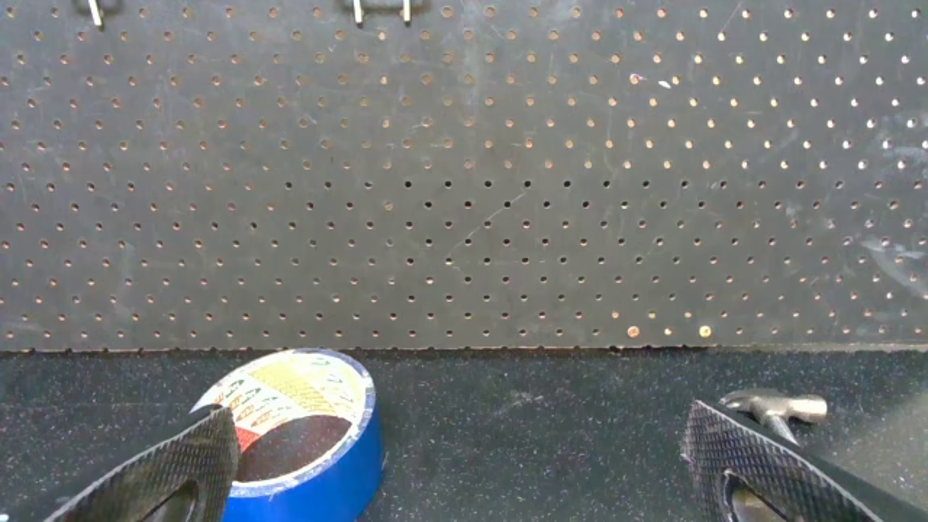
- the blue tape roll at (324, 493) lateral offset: 6.3 cm to the left.
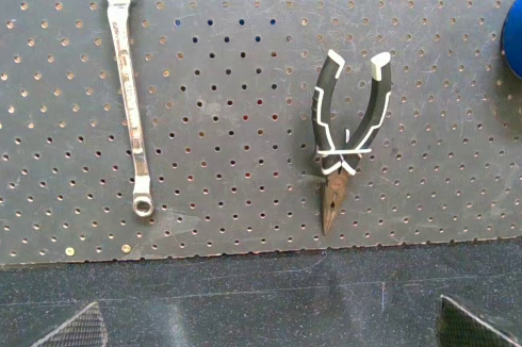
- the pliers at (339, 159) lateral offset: 5.0 cm to the right.
